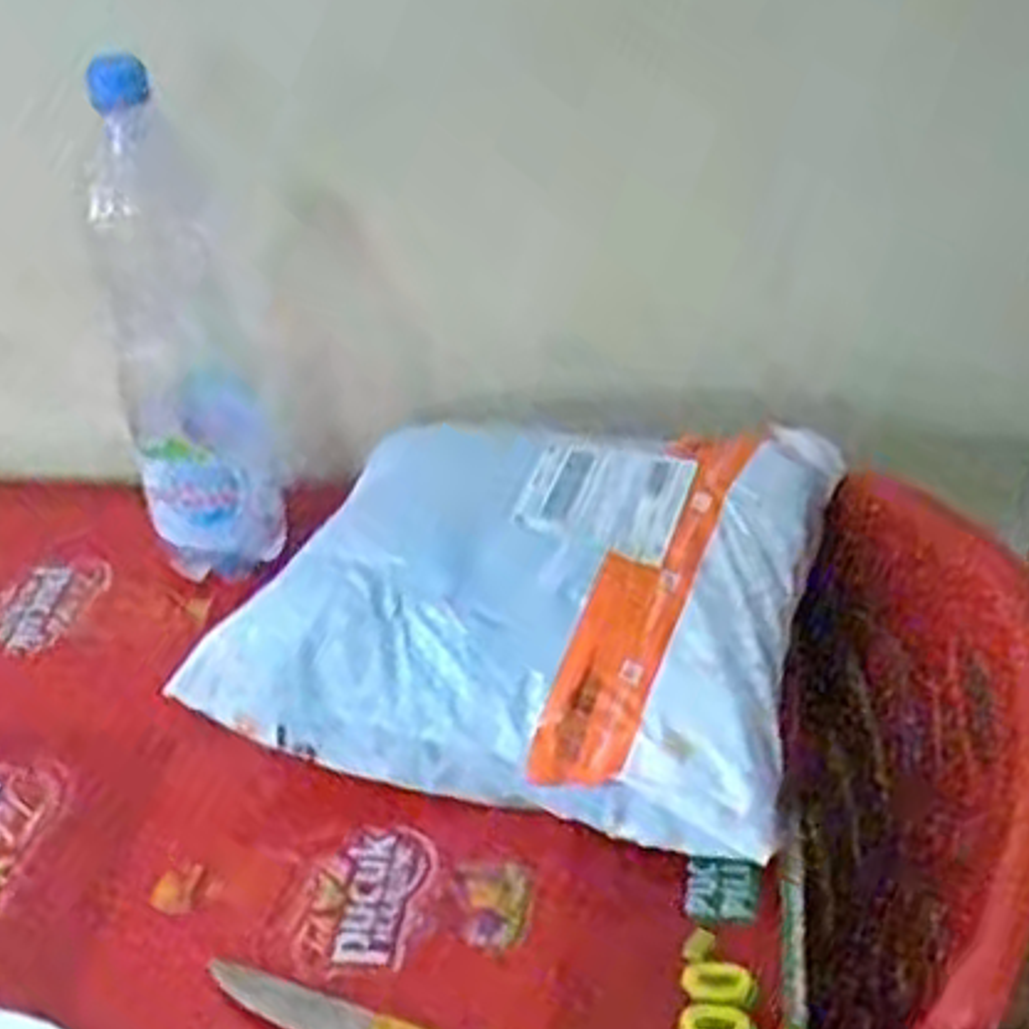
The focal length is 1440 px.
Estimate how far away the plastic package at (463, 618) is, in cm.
82.3
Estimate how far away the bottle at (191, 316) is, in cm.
86.2
